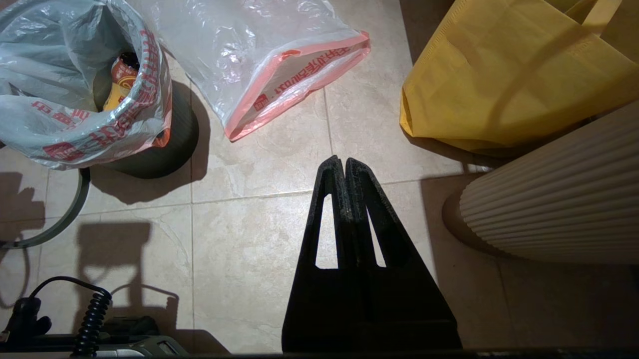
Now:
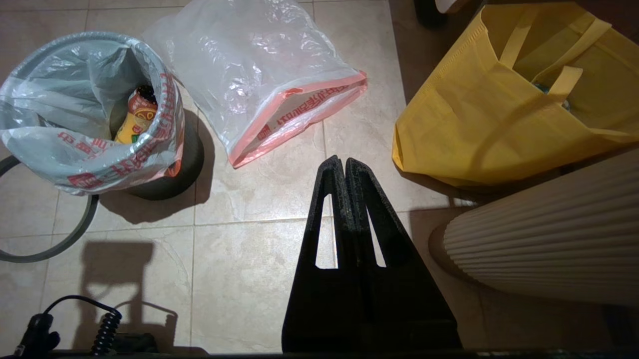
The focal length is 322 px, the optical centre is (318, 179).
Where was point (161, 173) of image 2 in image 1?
[149, 143]
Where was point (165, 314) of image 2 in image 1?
[166, 296]
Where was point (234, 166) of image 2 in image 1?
[231, 140]
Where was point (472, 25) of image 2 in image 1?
out of view
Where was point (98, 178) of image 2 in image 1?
[77, 149]
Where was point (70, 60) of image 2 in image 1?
[41, 22]
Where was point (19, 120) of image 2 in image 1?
out of view
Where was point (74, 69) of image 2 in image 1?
[46, 32]
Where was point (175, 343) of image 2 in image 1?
[178, 326]
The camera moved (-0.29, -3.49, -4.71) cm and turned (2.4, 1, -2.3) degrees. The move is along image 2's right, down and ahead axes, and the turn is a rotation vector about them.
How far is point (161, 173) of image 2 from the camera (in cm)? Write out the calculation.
Same point in image 1: (149, 143)
Lens distortion: small
Without the rotation = (149, 143) rotated by (-2.4, -1, 2.3) degrees = (144, 149)
Shift in y = 149 − 173 = -24 px
Pixels from centre = 149 − 179 = -30 px
Depth = (focal length × move down − pixels from centre × move ahead) / shift = (322 × (-3.49) − (-30) × (-4.71)) / (-24) = (-1123.78 − 141.3) / (-24) = -1265.08 / (-24) = 52.7 cm
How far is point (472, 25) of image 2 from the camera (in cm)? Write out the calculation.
Same point in image 1: out of view, so can't triangulate
Estimated depth ≈ 46.0 cm
